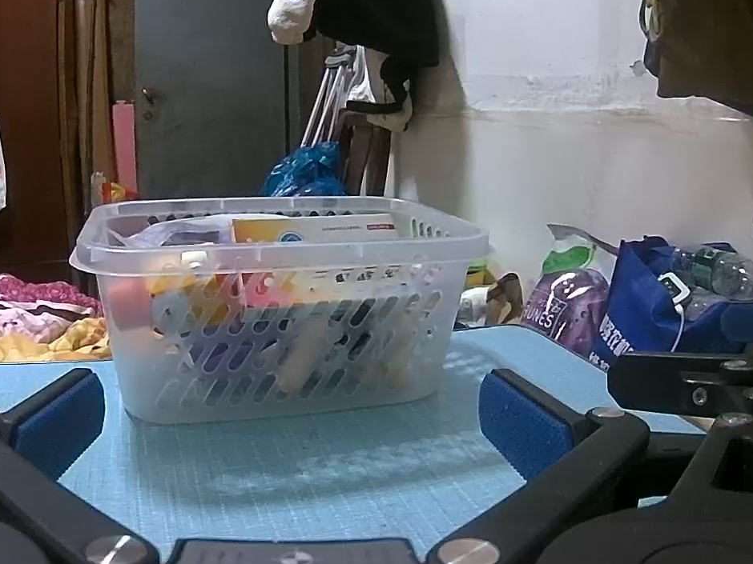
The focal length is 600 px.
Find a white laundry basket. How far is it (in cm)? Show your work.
Position in the image: (256, 330)
Edges: (106, 313), (458, 303)
Span in pixels = sqrt((458 - 106)**2 + (313 - 303)**2) = 352 px
Real span ~ 24.8 cm
Distance from the camera = focal length * real span / span in pixels = 600 * 24.8 / 352 = 42.3 cm
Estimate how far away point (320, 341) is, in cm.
40.7
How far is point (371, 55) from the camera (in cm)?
157.2
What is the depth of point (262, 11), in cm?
286.3
